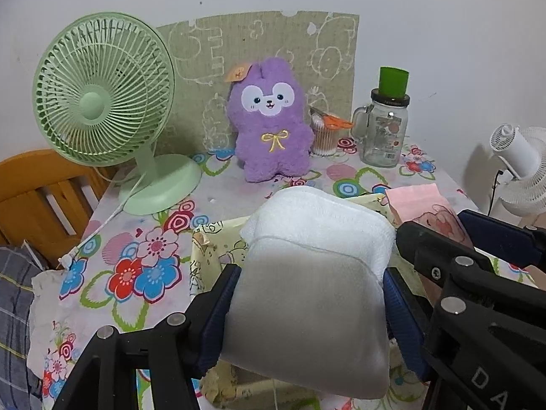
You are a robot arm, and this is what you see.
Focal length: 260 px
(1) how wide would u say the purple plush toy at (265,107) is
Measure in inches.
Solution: 4.8 inches
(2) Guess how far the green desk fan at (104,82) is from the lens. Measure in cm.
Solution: 20.2 centimetres
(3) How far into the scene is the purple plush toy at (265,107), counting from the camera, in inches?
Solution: 15.8 inches
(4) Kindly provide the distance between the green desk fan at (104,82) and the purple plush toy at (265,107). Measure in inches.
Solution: 10.1 inches
